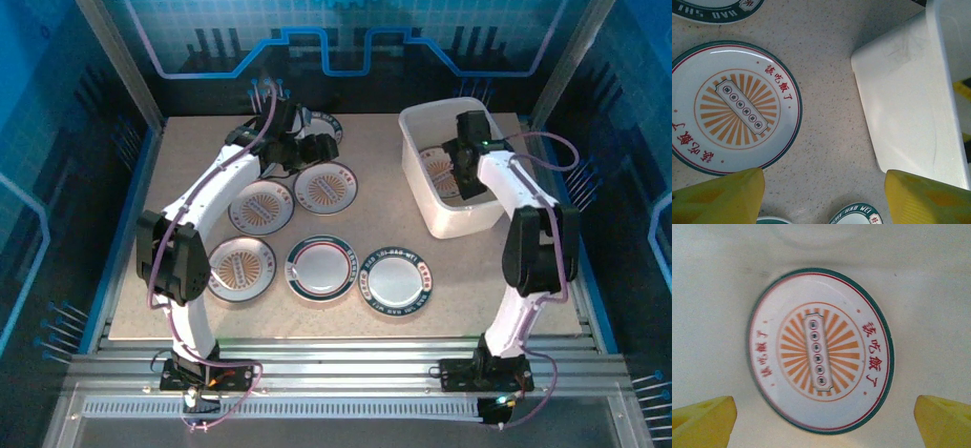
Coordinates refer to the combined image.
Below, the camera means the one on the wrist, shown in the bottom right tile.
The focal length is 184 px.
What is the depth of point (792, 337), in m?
0.220
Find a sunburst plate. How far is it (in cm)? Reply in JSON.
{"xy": [822, 350], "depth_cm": 20.3}
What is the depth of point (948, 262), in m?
0.152
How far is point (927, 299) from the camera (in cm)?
16.2
